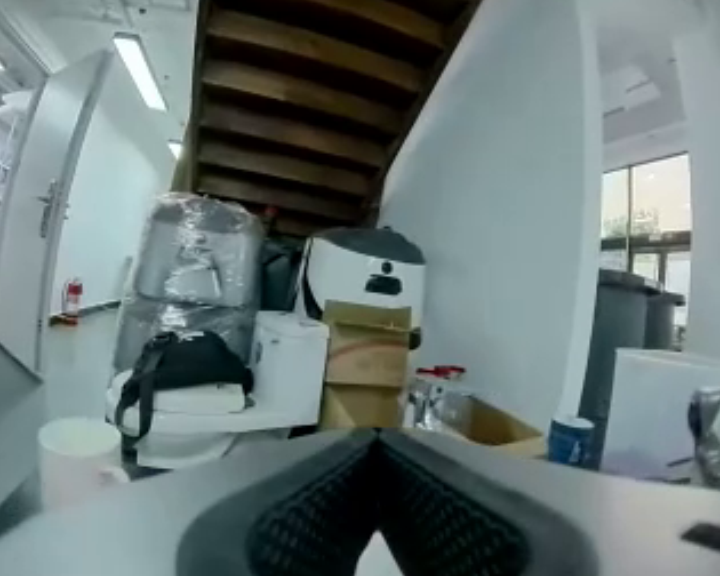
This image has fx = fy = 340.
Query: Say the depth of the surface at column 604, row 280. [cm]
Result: 109.0
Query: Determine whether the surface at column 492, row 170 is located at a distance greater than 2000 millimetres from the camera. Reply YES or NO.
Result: NO
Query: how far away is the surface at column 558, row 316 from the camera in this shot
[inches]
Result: 37.5
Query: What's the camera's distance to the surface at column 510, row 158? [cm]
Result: 123.4
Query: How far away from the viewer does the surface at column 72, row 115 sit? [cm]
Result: 157.9
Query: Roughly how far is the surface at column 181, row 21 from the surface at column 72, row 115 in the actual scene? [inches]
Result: 42.7
